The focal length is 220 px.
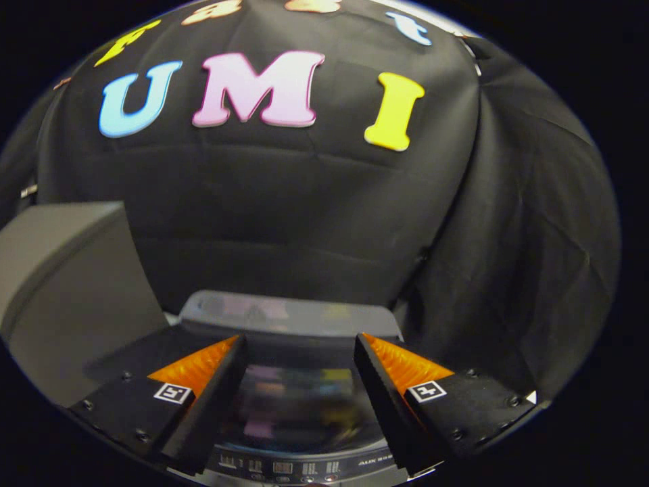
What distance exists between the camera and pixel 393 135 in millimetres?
573

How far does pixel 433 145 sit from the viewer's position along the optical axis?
1.959ft

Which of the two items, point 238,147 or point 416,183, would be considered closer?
point 238,147

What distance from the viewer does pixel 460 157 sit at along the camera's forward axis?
62.3 centimetres

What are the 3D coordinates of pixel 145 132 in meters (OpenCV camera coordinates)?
(-0.573, -0.428, 0.425)

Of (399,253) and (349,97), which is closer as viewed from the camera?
(349,97)

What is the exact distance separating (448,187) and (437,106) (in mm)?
350

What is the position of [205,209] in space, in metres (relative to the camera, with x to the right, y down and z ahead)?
(-0.379, -0.128, 0.616)

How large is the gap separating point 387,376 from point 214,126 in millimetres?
706

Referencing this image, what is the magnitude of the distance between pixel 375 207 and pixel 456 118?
1.765 ft

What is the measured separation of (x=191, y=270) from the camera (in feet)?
2.375

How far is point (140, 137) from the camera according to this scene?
42.9 cm

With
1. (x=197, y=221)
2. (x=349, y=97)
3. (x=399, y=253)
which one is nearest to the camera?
(x=349, y=97)

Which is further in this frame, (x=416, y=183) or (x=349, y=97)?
(x=416, y=183)

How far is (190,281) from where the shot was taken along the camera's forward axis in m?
0.748

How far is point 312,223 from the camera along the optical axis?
69.2 centimetres

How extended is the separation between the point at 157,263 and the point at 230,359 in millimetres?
851

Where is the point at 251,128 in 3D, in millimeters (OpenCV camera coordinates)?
(-199, -377, 511)

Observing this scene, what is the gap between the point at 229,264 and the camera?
729 mm

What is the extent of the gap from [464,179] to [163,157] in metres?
1.038

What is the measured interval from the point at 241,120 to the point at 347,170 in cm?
36.0

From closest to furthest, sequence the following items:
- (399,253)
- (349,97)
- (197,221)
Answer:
(349,97)
(197,221)
(399,253)

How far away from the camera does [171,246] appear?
2.165ft
